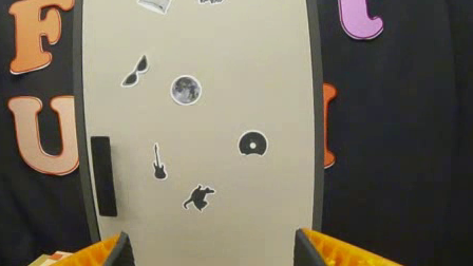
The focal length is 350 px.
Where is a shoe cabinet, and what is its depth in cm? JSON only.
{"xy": [197, 133], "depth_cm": 47.4}
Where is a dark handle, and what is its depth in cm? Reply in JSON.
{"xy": [105, 175], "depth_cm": 46.9}
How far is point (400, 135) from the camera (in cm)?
99.6
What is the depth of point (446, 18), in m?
0.965
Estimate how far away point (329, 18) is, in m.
1.020
